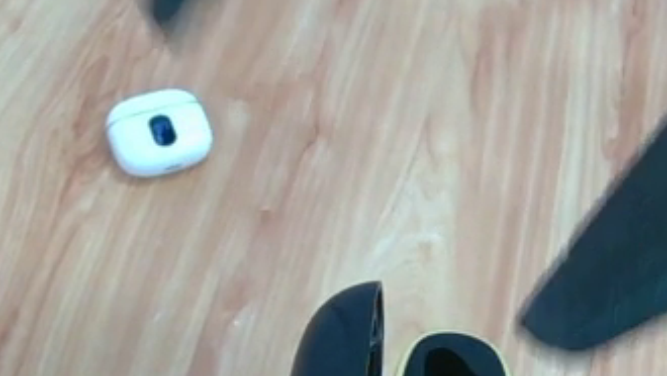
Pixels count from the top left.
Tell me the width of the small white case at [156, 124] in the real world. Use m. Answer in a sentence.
The small white case at [156, 124] is roughly 0.051 m across.

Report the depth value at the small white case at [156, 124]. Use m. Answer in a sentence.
In camera coordinates, the small white case at [156, 124] has a depth of 0.466 m.

